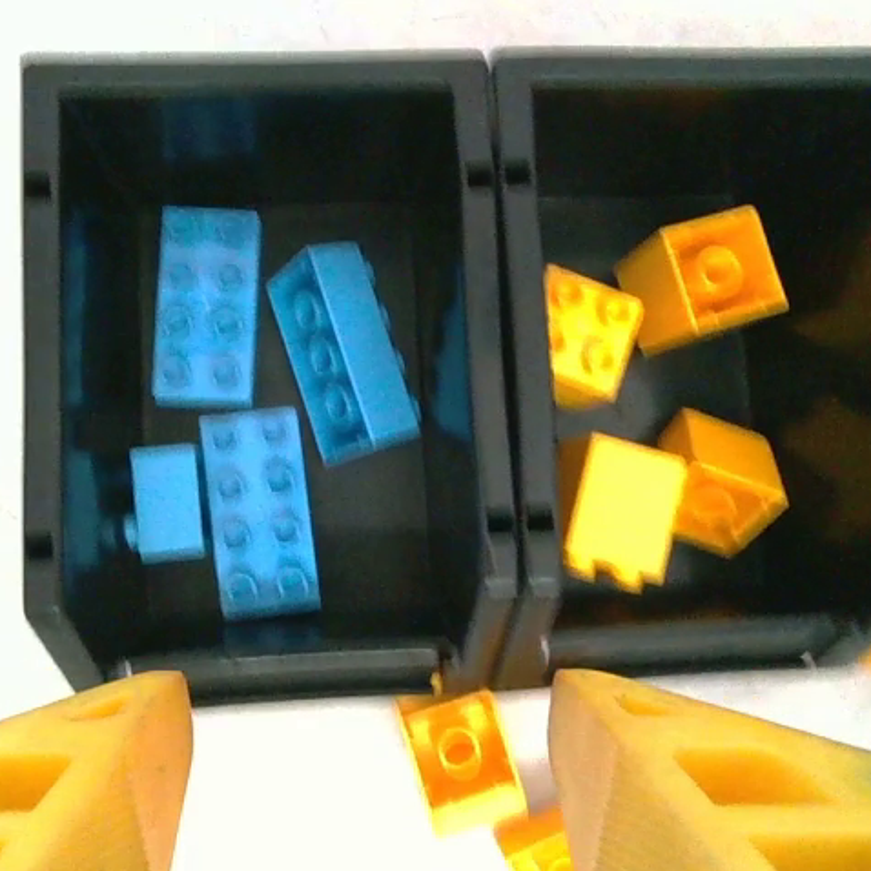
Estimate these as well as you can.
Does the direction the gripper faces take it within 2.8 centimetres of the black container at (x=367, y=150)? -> no
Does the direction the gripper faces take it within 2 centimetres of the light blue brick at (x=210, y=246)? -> no
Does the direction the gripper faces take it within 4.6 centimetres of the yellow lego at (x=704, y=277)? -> no
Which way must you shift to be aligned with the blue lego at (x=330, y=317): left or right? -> left
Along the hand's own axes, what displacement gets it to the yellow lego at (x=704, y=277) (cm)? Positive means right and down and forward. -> [10.6, -2.0, 15.3]
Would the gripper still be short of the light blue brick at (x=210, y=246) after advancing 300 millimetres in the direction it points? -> no
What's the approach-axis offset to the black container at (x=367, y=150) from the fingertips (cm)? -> 16.6
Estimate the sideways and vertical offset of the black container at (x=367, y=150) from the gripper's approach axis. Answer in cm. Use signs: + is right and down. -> [0.1, -5.6]
